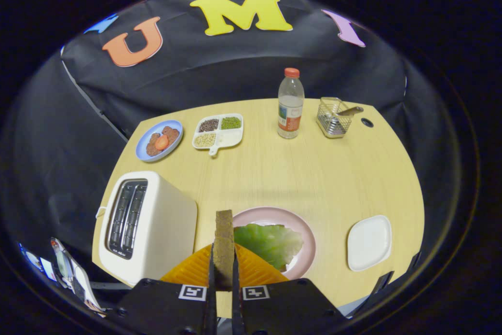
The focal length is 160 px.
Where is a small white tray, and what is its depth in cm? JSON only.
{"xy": [228, 136], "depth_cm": 45.2}
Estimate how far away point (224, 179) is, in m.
0.394
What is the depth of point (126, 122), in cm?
73.5
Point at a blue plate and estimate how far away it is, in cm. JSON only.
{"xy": [172, 123], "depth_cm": 53.8}
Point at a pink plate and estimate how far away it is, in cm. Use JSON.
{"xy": [264, 215], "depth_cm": 30.3}
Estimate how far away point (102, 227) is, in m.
0.194
